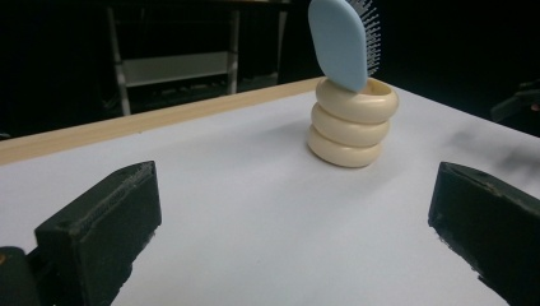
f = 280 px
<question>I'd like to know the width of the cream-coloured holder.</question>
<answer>9.7 cm</answer>
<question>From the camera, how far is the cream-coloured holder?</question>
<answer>32.8 cm</answer>
